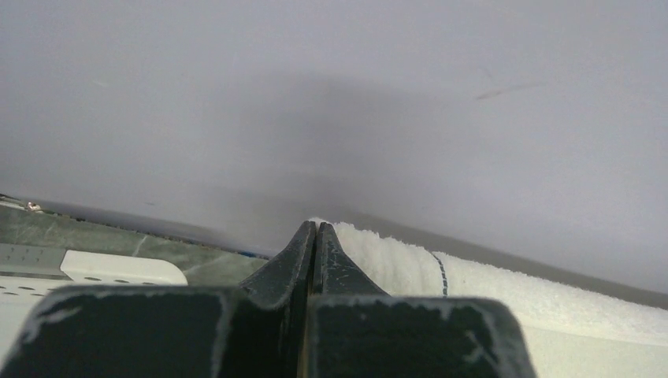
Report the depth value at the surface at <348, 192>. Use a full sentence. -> The surface at <348, 192> has a depth from the camera of 19.7 centimeters.
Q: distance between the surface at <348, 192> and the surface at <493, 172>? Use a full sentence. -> A string stretched from the surface at <348, 192> to the surface at <493, 172> would measure 7.7 centimeters.
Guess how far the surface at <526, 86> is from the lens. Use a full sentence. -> The surface at <526, 86> lies at roughly 11.9 centimeters from the camera.
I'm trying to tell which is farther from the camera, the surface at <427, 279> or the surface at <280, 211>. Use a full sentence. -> Seen from the camera, of the surface at <427, 279> and the surface at <280, 211> the further one is the surface at <280, 211>.
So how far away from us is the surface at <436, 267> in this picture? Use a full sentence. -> From where the picture was taken, the surface at <436, 267> is about 17.7 centimeters away.
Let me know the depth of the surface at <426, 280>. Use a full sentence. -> The estimated depth of the surface at <426, 280> from the camera is 17.2 centimeters.
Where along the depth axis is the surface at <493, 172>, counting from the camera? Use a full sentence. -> Measured from the camera, the surface at <493, 172> is 16.3 centimeters away.
